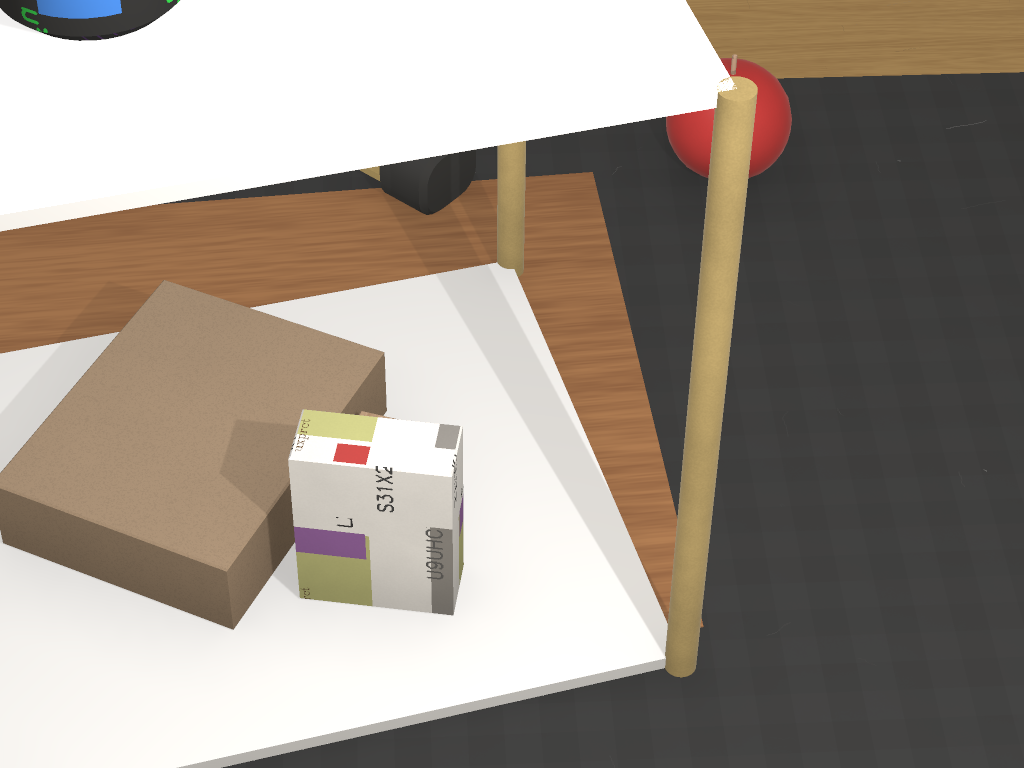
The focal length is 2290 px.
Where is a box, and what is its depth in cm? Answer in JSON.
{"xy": [378, 511], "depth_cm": 87.7}
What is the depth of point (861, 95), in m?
1.171
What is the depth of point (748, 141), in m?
0.717
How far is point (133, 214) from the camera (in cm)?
109.8
